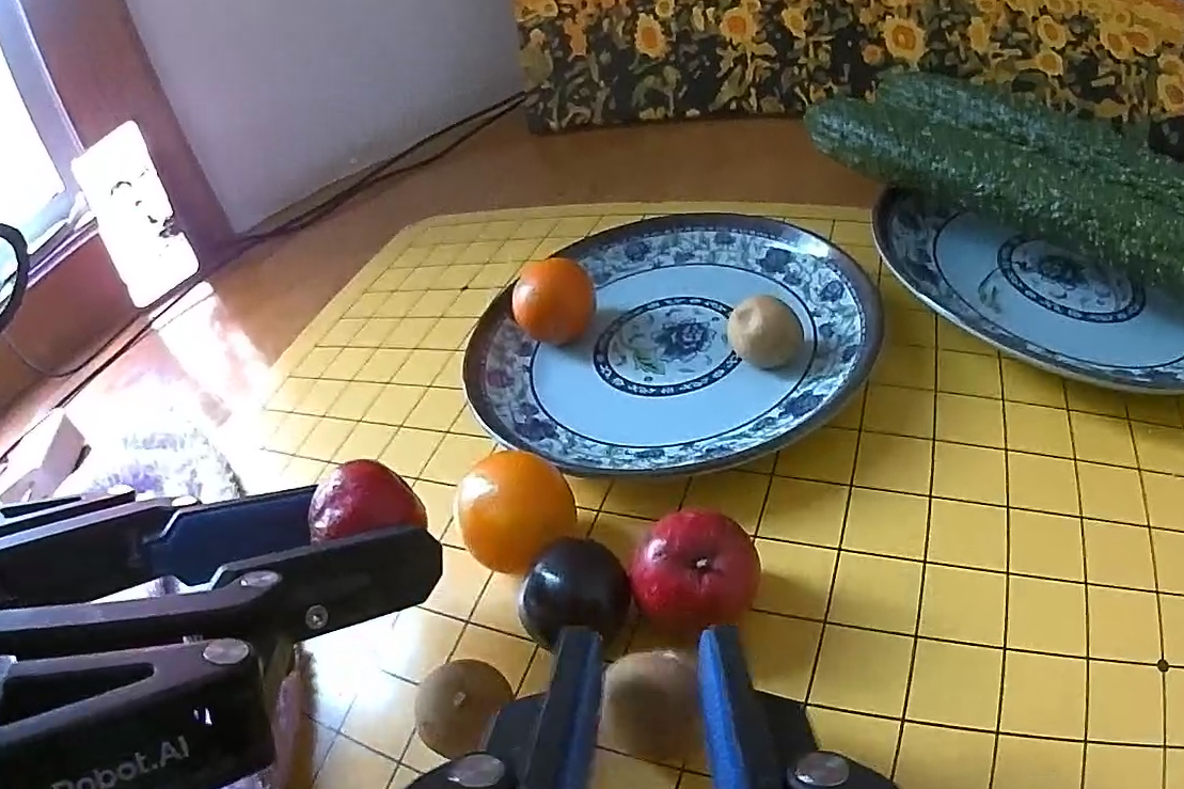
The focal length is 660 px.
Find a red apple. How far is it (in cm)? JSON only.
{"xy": [696, 561], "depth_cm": 14.4}
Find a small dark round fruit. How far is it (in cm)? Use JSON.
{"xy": [578, 585], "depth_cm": 14.9}
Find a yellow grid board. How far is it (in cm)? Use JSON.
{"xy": [1076, 599], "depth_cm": 14.5}
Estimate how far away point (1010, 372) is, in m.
0.202
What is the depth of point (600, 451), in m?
0.202
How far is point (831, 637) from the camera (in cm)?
15.5
